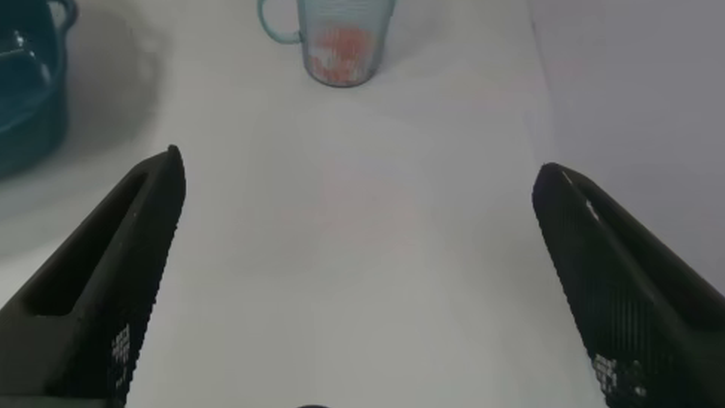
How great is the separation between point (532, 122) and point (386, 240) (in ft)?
0.607

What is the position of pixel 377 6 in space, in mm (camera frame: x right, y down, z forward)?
(11, -153, 375)

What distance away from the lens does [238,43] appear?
0.468 m

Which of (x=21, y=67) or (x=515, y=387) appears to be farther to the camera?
(x=21, y=67)

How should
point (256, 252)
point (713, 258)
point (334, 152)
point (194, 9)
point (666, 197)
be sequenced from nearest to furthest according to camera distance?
point (713, 258)
point (666, 197)
point (256, 252)
point (334, 152)
point (194, 9)

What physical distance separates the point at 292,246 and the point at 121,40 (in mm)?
281

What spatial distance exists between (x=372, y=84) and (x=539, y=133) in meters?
0.157

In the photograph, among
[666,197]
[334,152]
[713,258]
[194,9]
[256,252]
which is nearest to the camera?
[713,258]

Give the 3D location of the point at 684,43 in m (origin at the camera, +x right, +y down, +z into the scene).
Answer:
(0.187, -0.094, 0.298)

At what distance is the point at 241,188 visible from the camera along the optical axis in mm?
391

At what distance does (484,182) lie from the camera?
0.419 meters

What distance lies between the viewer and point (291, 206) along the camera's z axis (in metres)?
0.388

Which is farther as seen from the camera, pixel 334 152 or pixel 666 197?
pixel 334 152

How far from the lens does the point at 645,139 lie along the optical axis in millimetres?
327

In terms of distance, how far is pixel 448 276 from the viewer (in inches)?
14.74

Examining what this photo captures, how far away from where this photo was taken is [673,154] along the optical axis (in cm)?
30.2

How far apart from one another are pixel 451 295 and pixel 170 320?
206 mm

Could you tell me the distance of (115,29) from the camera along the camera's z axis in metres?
0.462

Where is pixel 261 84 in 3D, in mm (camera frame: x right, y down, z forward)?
(-96, -113, 445)

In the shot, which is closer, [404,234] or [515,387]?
[515,387]

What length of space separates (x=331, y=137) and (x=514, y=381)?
23.7cm

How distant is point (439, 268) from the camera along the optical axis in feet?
1.237

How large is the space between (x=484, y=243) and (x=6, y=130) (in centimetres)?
35.7
